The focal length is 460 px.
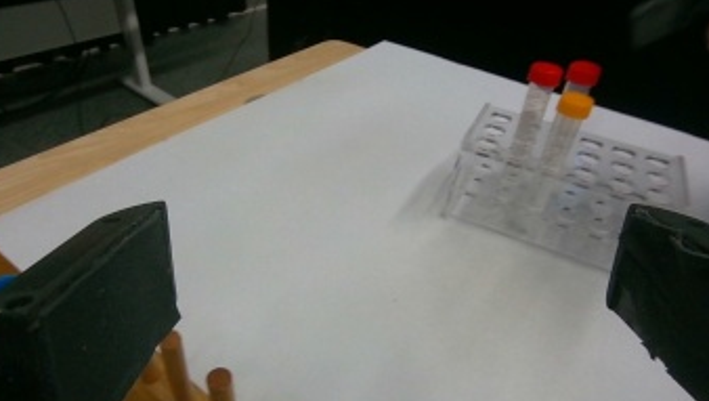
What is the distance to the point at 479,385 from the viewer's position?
264 mm

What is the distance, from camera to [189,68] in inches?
80.74

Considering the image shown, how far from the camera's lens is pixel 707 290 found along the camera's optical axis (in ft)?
0.227

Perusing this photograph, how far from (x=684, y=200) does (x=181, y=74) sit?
2.031m

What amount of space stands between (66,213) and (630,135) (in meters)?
0.568

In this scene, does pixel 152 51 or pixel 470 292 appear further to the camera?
pixel 152 51

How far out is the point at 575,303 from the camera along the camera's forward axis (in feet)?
1.045

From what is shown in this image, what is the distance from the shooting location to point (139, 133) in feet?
1.594

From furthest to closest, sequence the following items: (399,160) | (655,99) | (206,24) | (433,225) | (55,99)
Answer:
1. (206,24)
2. (55,99)
3. (655,99)
4. (399,160)
5. (433,225)

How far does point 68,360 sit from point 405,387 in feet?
0.746

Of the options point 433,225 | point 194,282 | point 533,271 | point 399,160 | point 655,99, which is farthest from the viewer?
point 655,99

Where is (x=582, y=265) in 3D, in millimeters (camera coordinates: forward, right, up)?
(349, 174, -50)

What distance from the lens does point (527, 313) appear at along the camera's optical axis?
12.15 inches

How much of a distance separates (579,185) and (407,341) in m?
0.161

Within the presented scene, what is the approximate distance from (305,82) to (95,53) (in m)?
1.982

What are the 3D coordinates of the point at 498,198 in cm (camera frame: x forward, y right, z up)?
(35.6, 11.2, 0.2)

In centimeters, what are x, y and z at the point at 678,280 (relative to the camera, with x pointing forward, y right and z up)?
(7.4, 5.3, -1.3)

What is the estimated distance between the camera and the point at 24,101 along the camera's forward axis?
1.711m

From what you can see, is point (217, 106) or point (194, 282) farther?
point (217, 106)

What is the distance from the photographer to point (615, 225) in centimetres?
32.4

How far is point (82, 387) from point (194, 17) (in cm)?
263.5

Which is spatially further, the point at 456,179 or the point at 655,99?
the point at 655,99

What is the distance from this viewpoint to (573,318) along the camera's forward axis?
1.012ft
